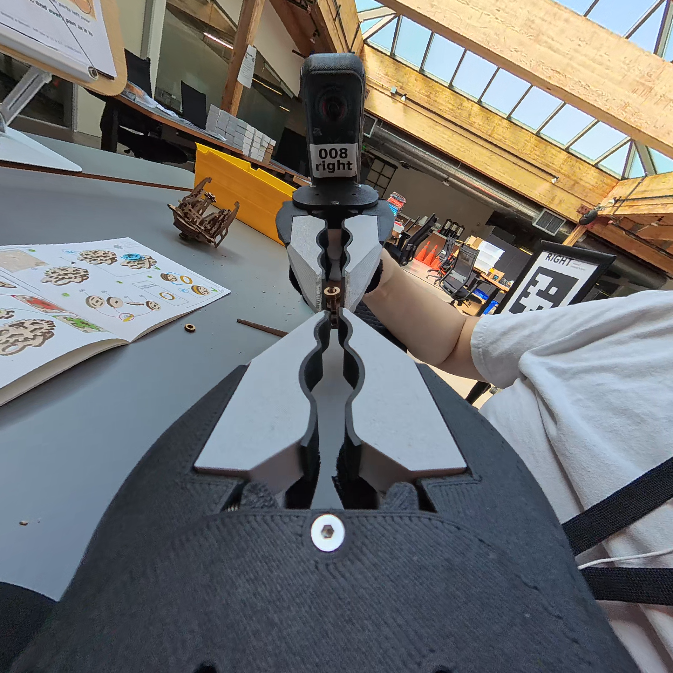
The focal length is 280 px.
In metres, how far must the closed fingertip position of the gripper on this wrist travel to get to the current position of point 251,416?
0.087

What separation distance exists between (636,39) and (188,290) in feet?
22.039

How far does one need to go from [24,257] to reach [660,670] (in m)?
0.497

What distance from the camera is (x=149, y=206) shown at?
46.5 centimetres

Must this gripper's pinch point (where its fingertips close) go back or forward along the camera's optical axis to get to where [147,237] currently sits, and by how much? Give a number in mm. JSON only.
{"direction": "forward", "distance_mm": 222}

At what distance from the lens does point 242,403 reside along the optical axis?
0.267ft

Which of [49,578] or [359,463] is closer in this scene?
[359,463]

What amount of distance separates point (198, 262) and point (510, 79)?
7117 millimetres

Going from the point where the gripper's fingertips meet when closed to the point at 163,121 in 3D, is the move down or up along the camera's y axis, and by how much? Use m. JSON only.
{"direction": "up", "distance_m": 1.420}

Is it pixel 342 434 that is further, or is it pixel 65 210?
pixel 65 210

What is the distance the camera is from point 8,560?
0.107 m

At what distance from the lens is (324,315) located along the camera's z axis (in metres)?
0.124

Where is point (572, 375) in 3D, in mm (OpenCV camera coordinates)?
(228, 38, 273)

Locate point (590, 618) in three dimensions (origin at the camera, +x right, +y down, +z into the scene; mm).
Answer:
(39, 44, 44)

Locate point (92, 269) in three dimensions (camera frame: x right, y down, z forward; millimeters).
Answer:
(-229, -63, 265)

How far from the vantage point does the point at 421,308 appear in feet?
1.250

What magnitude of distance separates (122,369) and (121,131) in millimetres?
3087

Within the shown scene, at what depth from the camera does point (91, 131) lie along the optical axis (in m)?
3.683

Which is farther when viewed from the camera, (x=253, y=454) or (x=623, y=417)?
(x=623, y=417)

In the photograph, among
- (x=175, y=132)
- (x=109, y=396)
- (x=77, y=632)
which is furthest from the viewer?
(x=175, y=132)

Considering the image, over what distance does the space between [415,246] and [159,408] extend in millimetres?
3648

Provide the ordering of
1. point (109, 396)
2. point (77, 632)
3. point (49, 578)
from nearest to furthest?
point (77, 632), point (49, 578), point (109, 396)

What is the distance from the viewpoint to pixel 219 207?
64.6cm

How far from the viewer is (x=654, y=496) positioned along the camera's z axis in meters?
0.175

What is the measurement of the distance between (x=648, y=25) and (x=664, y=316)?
652.4 cm

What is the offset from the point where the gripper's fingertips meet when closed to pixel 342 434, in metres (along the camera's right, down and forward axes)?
(0.006, 0.098, 0.088)

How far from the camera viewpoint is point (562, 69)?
3.198 metres
